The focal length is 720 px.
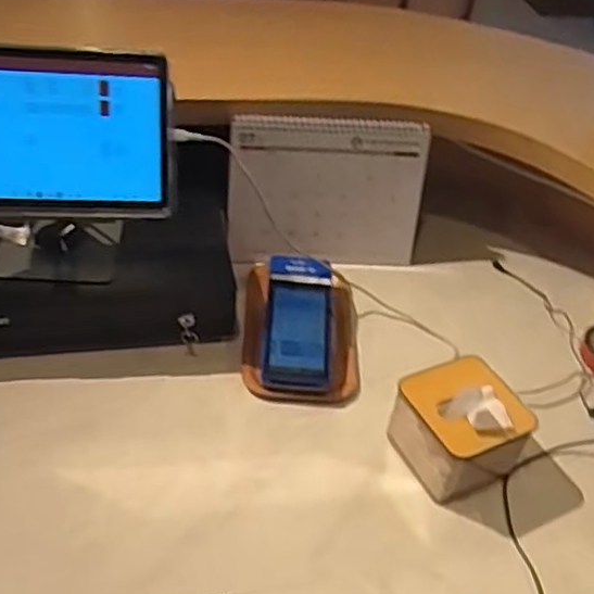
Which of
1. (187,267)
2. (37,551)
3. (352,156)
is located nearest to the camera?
(37,551)

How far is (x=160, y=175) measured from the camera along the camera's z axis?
2.448 ft

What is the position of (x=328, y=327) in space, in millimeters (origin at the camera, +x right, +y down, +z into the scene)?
(37, 36, 846)

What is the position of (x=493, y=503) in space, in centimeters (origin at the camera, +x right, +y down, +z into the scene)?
(21.1, 22.1, 75.9)

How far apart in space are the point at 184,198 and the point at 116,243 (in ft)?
0.341

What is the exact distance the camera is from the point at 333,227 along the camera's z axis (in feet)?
3.300

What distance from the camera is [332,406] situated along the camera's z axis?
816mm

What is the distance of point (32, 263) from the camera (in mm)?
796

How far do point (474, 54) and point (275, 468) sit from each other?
2.696ft

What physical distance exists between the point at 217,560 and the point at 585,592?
354 mm

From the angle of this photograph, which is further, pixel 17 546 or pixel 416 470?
pixel 416 470

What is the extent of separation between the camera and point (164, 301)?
816mm

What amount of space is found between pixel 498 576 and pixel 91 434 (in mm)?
432

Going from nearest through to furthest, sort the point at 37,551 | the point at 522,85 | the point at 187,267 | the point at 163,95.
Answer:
the point at 37,551
the point at 163,95
the point at 187,267
the point at 522,85

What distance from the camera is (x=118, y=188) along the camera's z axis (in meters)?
0.733

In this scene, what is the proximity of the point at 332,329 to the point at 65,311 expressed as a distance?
30.6cm

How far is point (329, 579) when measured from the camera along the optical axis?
2.171ft

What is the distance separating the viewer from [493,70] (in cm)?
124.2

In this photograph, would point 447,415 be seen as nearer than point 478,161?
Yes

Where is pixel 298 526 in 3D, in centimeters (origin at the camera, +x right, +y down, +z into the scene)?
(0.1, 22.7, 70.1)

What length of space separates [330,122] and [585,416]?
0.478 metres

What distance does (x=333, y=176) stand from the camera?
3.174ft
